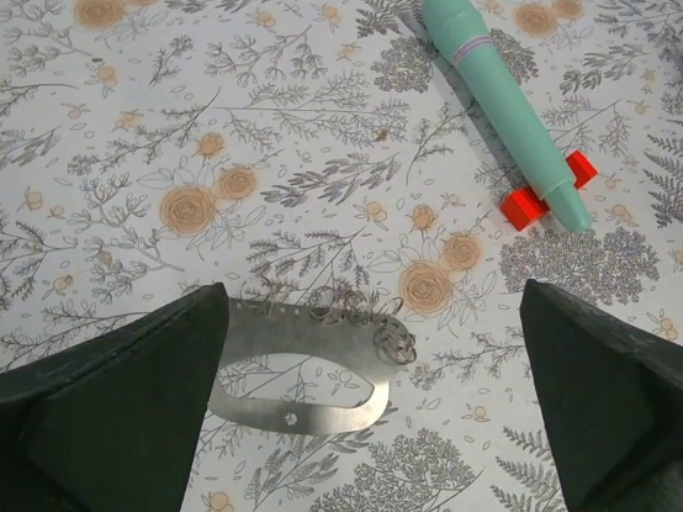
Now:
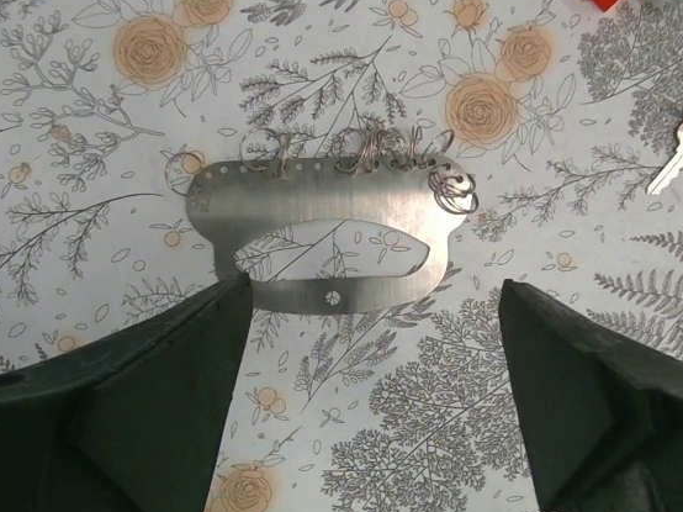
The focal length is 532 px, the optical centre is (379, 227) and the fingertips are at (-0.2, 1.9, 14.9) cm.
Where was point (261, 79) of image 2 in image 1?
[266, 242]
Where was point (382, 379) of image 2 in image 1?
[321, 497]
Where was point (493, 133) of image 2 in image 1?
[433, 306]
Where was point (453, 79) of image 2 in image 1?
[407, 262]
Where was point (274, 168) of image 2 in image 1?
[263, 308]
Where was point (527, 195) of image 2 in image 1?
[454, 356]
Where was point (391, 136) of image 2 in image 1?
[356, 297]
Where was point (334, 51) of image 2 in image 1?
[323, 230]
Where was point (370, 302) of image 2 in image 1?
[320, 427]
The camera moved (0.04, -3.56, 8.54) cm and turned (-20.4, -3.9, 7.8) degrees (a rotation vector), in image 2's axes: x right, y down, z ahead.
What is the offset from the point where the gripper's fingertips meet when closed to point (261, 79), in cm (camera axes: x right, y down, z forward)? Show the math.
Match in image 1: (266, 242)
Lens distortion: small
Corrected for the turn = (266, 242) rotated by (20.4, 3.9, -7.8) degrees = (289, 61)
Disparity in x = 289 - 261 = 28 px
Pixels from centre = 289 - 379 = -90 px
Depth = (focal length * move right - pixels from centre * move ahead) / disparity = (532 * 0.04 - (-90) * 8.54) / 28 = (21.28 - (-768.6)) / 28 = 789.88 / 28 = 28.2 cm
Right of the camera = (x - centre x) * depth / focal length = (261 - 379) * 28.2 / 532 = -6.3 cm
Down from the camera = (y - centre y) * depth / focal length = (79 - 227) * 28.2 / 532 = -7.8 cm
Offset = (right, down, depth) - fingertips = (-6.3, -7.8, 28.2) - (-0.2, 1.9, 14.9) = (-6.1, -9.7, 13.3) cm
Would closing now pinch that exact spot? no
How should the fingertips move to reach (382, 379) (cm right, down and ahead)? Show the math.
Match in image 1: (321, 497)
Lens distortion: small
Corrected for the turn = (321, 497) rotated by (20.4, 3.9, -7.8) degrees = (383, 290)
Disparity in y = 290 - 379 = -89 px
Pixels from centre = 290 - 227 = 63 px
Depth = (focal length * move down - pixels from centre * move ahead) / disparity = (532 * (-3.56) - 63 * 8.54) / (-89) = (-1893.92 - 538.02) / (-89) = -2431.94 / (-89) = 27.3 cm
Right of the camera = (x - centre x) * depth / focal length = (382 - 379) * 27.3 / 532 = 0.2 cm
Down from the camera = (y - centre y) * depth / focal length = (379 - 227) * 27.3 / 532 = 7.8 cm
Offset = (right, down, depth) - fingertips = (0.2, 7.8, 27.3) - (-0.2, 1.9, 14.9) = (0.4, 5.9, 12.4) cm
Would closing now pinch that exact spot? no
